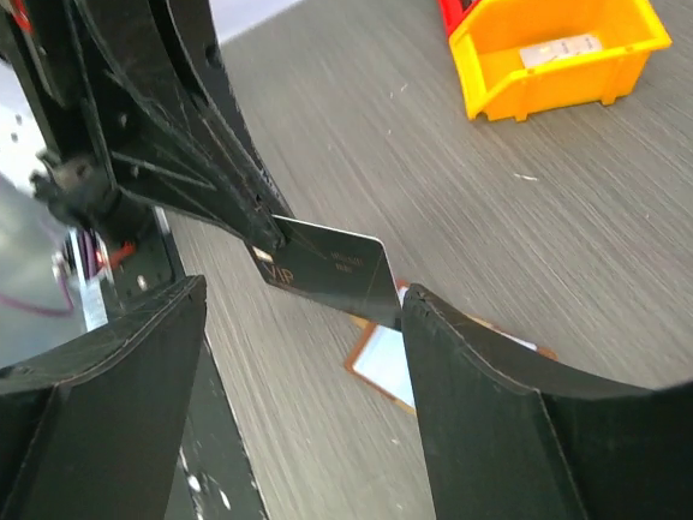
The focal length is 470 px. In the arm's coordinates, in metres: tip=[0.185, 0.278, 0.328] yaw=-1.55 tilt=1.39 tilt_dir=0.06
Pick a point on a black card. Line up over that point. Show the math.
Black card: at (336, 268)
Where the gripper would land: (391, 418)
Gap right in the picture ≈ 0.004 m
Gap up in the picture ≈ 0.024 m
Picture right, in the arm's axes = (cos(yaw), sin(yaw)) = (cos(-1.55), sin(-1.55)) = (0.021, -1.000)
Picture up, in the arm's axes = (-sin(yaw), cos(yaw)) = (1.000, 0.021)
Move = gap right · picture right + gap up · picture up = 0.004 · (0.021, -1.000) + 0.024 · (1.000, 0.021) = (0.024, -0.003) m
New position = tip + move = (0.185, 0.278) + (0.024, -0.003) = (0.209, 0.275) m
Length of the move = √(0.024² + (-0.003)²) = 0.024 m
Already lined up (within 0.02 m)? 0.024 ≥ 0.02, so no
